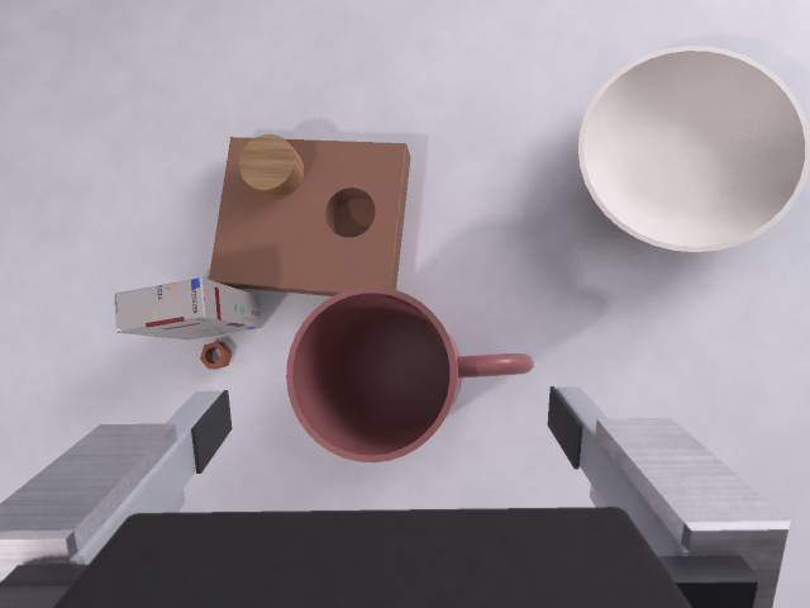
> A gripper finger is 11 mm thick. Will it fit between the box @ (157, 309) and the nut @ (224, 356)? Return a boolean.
false
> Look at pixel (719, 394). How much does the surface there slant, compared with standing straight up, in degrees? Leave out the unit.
90
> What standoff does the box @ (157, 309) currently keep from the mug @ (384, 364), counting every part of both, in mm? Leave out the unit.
58
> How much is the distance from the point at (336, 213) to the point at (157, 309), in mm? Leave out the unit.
123
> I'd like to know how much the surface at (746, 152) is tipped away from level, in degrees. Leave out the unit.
36
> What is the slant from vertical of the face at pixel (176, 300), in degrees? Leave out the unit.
90
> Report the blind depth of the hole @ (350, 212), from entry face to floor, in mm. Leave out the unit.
19
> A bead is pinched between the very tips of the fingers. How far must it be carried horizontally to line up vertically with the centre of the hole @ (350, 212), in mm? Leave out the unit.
117
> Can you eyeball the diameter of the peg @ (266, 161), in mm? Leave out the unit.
35
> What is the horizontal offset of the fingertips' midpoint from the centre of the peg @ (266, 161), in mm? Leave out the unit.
165
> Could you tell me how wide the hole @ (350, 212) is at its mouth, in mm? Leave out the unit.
32
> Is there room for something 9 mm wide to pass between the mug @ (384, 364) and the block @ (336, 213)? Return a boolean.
false
